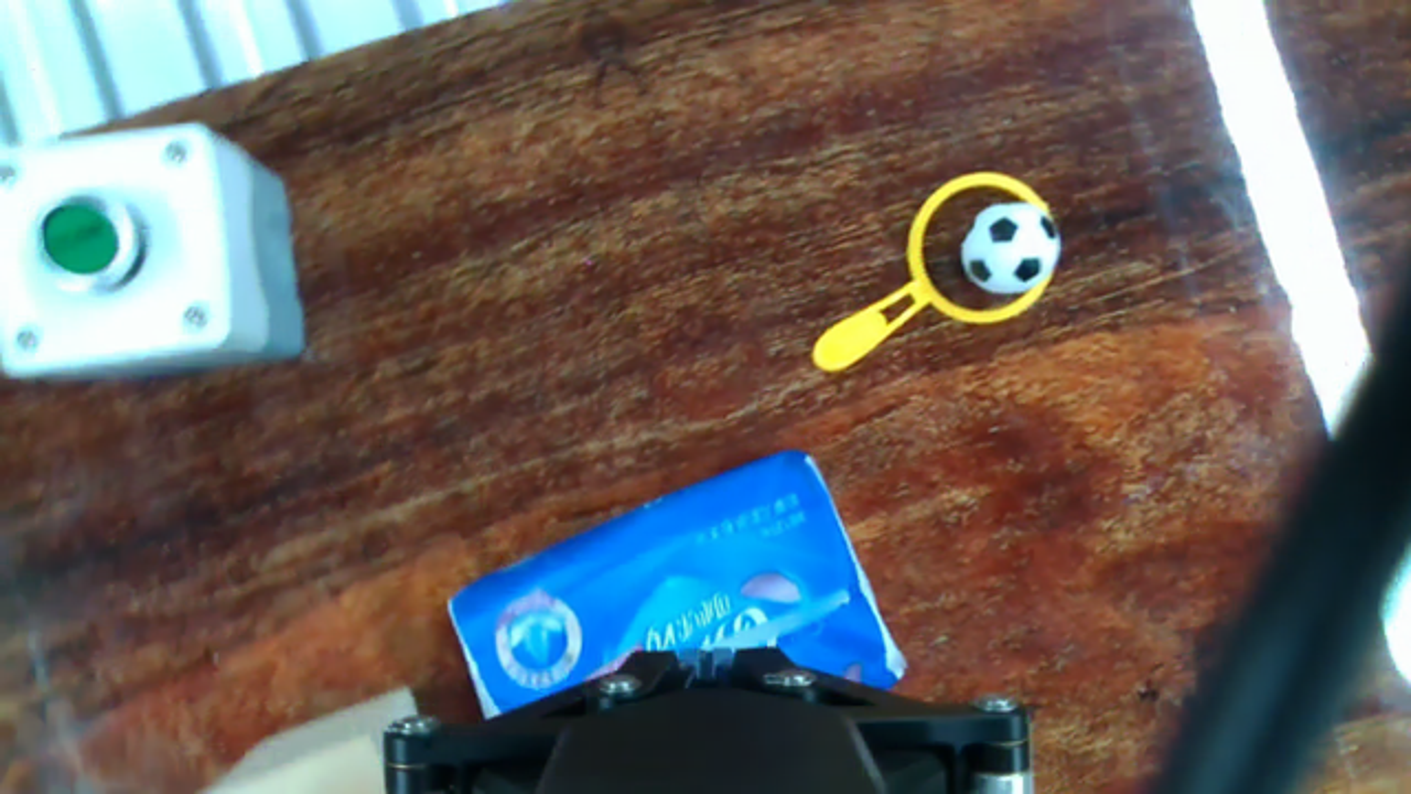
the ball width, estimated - 3.5 cm.
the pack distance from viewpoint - 35.3 cm.
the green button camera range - 31.1 cm.
